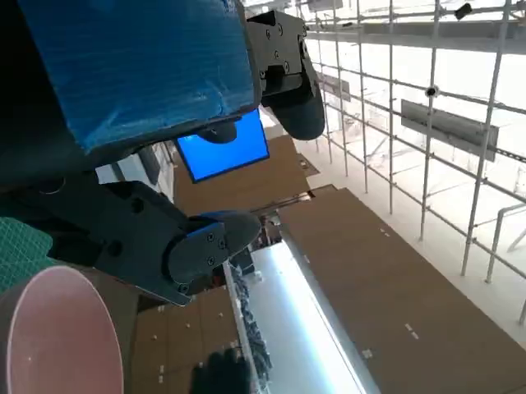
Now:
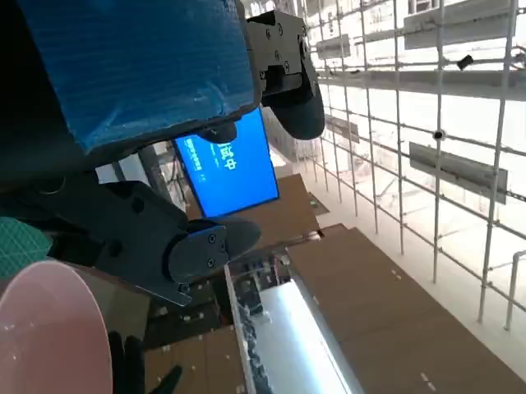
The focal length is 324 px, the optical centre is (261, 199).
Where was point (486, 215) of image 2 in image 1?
[475, 173]
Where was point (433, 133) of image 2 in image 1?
[426, 89]
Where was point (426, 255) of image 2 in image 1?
[414, 214]
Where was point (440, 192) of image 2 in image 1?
[430, 151]
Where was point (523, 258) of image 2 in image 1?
[508, 215]
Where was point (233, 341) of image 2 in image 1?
[226, 300]
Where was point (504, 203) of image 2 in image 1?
[493, 160]
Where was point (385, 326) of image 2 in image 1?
[373, 282]
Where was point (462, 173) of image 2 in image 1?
[453, 131]
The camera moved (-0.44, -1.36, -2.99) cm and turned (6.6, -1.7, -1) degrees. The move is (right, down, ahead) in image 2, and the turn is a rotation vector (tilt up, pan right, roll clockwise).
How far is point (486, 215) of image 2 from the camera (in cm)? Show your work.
Same point in image 1: (475, 173)
Lens distortion: small
Corrected for the turn = (475, 173) rotated by (-6.6, 1.7, 1) degrees = (489, 214)
Disparity in x = 489 - 486 = 3 px, too small to triangulate
Estimated depth ≈ 294.3 cm
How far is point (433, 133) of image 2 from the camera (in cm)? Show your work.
Same point in image 1: (426, 89)
Lens distortion: small
Corrected for the turn = (426, 89) rotated by (-6.6, 1.7, 1) degrees = (434, 131)
Disparity in y = 131 - 133 = -2 px, too small to triangulate
Estimated depth ≈ 328.3 cm
